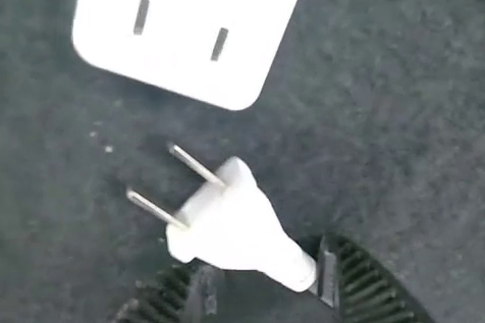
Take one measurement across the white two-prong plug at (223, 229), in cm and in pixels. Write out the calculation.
Actual size ≈ 2.5 cm
Opposite edges: (182, 261), (266, 197)
Size in the image = √((266 - 182)² + (261 - 197)²) = 106 px
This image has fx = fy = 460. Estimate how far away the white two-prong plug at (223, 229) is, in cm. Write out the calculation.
Distance from the camera = focal length · actual size / size in the image = 460 · 2.5 / 106 = 10.8 cm
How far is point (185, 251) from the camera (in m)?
0.11
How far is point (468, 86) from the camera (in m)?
0.10
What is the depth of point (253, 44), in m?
0.09
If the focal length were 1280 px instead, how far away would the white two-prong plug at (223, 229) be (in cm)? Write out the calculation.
Distance from the camera = focal length · actual size / size in the image = 1280 · 2.5 / 106 = 30.2 cm
